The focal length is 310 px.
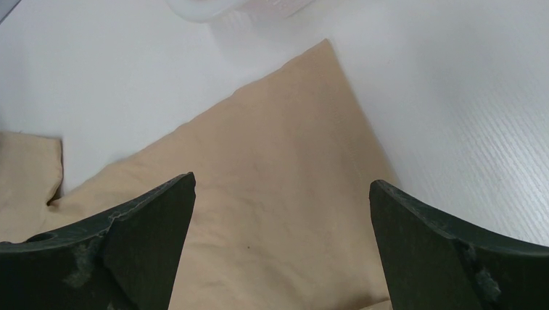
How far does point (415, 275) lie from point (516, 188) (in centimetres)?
16.1

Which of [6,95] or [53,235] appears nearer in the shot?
[53,235]

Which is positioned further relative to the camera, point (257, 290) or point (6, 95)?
point (6, 95)

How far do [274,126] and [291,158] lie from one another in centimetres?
3.3

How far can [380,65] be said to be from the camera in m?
0.24

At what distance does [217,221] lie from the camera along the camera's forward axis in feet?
1.01

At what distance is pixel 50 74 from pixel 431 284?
51.8 cm

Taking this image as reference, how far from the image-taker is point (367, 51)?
250 millimetres

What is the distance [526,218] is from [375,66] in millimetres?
150

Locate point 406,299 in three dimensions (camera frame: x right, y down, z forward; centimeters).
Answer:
(4.4, 4.9, 10.3)

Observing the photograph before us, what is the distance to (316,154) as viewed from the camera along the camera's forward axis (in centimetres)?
26.5

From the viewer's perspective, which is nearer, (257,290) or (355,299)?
(355,299)

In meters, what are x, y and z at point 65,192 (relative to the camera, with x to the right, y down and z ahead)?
(-0.270, 0.048, 0.414)

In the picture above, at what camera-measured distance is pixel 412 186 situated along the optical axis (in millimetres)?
232

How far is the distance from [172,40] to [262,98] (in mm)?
134

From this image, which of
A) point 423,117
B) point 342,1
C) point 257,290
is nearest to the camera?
point 423,117

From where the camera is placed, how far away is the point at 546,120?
0.20 meters

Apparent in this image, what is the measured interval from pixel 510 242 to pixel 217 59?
0.29 meters

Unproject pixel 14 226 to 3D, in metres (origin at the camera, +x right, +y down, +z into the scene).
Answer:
(-0.371, 0.102, 0.459)

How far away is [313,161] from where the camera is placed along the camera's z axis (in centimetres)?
26.7

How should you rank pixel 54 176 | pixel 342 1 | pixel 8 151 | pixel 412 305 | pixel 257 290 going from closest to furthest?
pixel 412 305 < pixel 342 1 < pixel 257 290 < pixel 54 176 < pixel 8 151

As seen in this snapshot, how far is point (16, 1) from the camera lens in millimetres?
481

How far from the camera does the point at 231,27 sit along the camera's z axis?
30.9 cm
